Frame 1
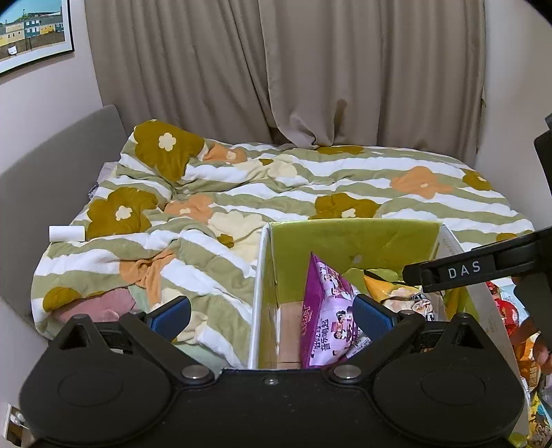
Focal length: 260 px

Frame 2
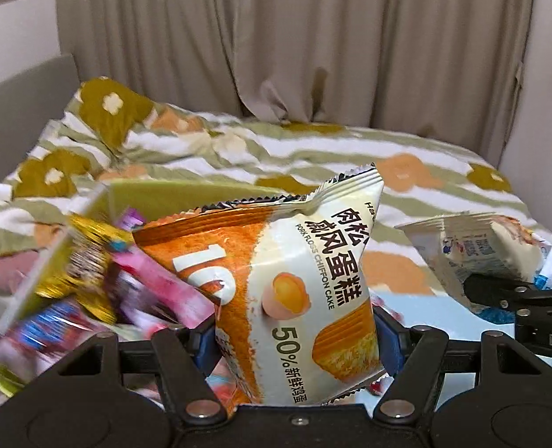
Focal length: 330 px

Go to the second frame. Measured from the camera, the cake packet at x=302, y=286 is 107 mm away.
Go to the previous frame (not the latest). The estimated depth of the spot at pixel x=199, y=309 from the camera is 547 mm.
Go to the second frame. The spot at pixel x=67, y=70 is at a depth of 1222 mm.
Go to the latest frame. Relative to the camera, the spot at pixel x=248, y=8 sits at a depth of 1060 mm.
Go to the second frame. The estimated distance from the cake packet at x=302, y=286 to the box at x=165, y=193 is 343 mm.
